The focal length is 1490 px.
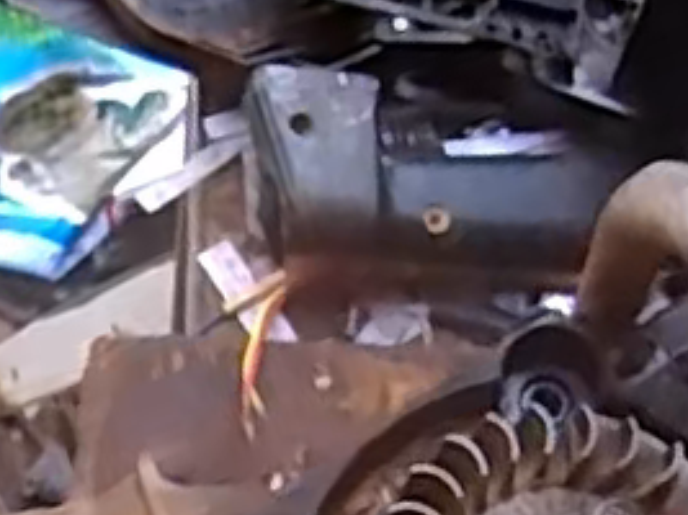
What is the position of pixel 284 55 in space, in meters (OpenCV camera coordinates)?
(-0.021, -0.073, 0.538)

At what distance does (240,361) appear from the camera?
20.62 inches

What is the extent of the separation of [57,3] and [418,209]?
16.7 cm

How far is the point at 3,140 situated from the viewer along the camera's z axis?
4.363 ft

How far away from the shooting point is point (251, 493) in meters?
0.358

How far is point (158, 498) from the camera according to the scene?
0.362 metres

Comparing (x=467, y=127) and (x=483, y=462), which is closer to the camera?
(x=483, y=462)

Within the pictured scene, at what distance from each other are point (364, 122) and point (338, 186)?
0.088 ft

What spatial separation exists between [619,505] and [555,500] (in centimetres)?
1.6

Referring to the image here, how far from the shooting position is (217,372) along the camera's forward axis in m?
0.527

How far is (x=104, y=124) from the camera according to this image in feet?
4.353

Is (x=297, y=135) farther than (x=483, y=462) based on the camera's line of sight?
Yes

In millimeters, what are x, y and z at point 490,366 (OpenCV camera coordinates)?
(39, 29, 409)

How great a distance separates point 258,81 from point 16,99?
83.6cm

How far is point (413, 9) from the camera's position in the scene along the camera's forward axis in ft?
1.758

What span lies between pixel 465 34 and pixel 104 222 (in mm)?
833

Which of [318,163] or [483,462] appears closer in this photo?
[483,462]

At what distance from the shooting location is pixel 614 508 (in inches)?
15.21

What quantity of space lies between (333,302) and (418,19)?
0.108 m

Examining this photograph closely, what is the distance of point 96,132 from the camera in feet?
4.362

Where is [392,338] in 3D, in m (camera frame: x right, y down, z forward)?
(0.018, 0.029, 0.547)
